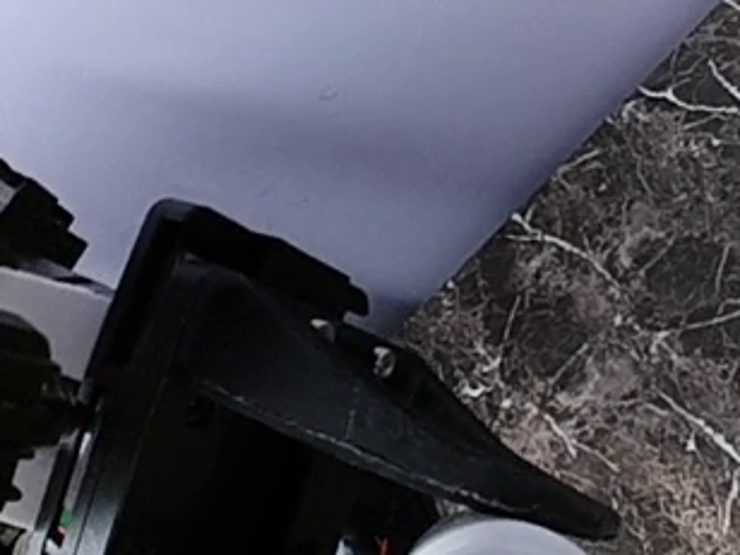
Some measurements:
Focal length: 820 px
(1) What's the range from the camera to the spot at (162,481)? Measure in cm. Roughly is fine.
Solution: ~15 centimeters
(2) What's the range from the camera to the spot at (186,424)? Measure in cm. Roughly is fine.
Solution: ~15 centimeters
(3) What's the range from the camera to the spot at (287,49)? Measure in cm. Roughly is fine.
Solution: ~66 centimeters
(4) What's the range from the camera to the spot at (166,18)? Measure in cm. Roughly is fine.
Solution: ~63 centimeters
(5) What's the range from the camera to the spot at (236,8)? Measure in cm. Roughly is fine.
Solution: ~64 centimeters
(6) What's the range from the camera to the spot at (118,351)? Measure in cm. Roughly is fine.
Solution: ~16 centimeters
